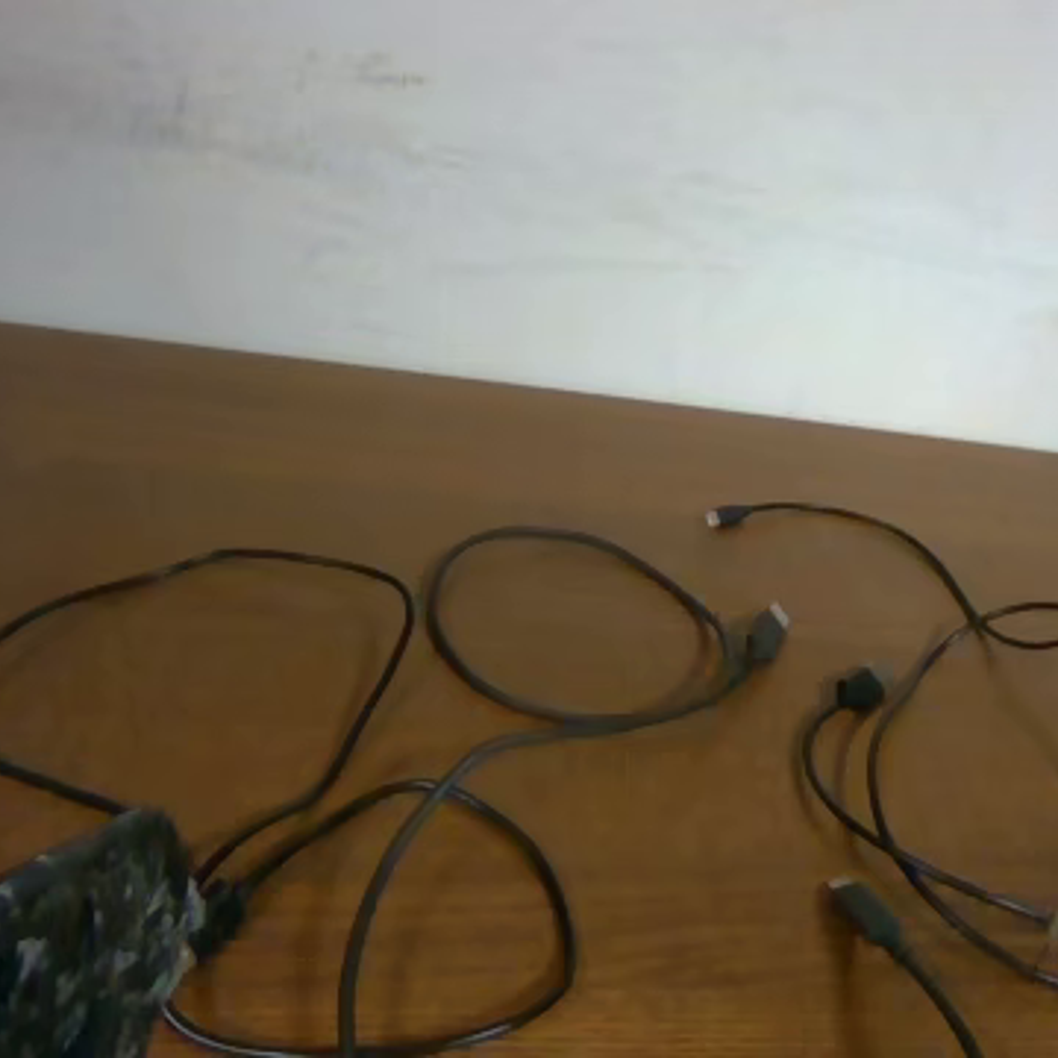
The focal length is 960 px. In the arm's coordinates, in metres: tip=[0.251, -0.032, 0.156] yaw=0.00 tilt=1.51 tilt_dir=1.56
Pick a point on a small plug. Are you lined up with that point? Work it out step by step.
Small plug: pixel (856, 689)
Where the gripper would land if lowered straight down: below the image
Gap right in the image ≈ 0.113 m
Gap up in the image ≈ 0.251 m
Image right, in the arm's axes = (cos(yaw), sin(yaw)) = (cos(0.00), sin(0.00)) = (1.000, 0.000)
Image up, in the arm's axes = (-sin(yaw), cos(yaw)) = (0.000, 1.000)
Move = gap right * image right + gap up * image up = 0.113 * (1.000, 0.000) + 0.251 * (0.000, 1.000) = (0.113, 0.251) m
New position = tip + move = (0.251, -0.032) + (0.113, 0.251) = (0.364, 0.219) m
Distance to move = sqrt(0.113^2 + 0.251^2) = 0.275 m
Lined up (within 0.02 m)? 0.275 >= 0.02, so no
